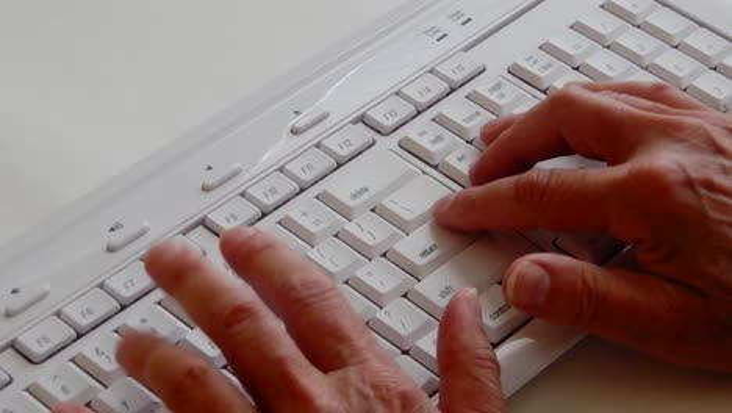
Operator: Compute the depth of the keycap located at (470,271) in camera coordinates.
Robot: It's 76.3cm away.
Operator: How far is the surface at (718,13) from me, looking through this camera?
Robot: About 85.3cm.
Operator: Camera-to-surface at (263,274) range?
Robot: The camera is 73.9cm from the surface at (263,274).
Operator: What distance separates the keycap located at (470,271) from the surface at (427,330)?
Robot: 3.4cm or so.
Operator: For this image, determine the depth of the surface at (166,77).
Robot: Approximately 89.0cm.
